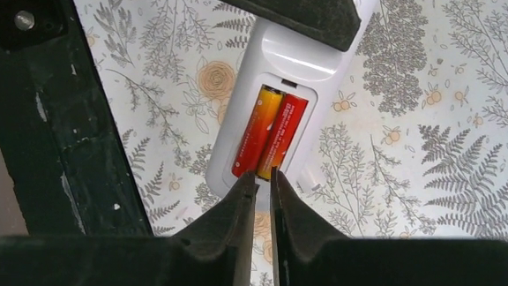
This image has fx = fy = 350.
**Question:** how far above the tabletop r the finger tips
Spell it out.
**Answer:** Twenty-one centimetres

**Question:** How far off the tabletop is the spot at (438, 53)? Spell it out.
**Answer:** Zero centimetres

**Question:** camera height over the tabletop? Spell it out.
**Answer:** Thirty-six centimetres

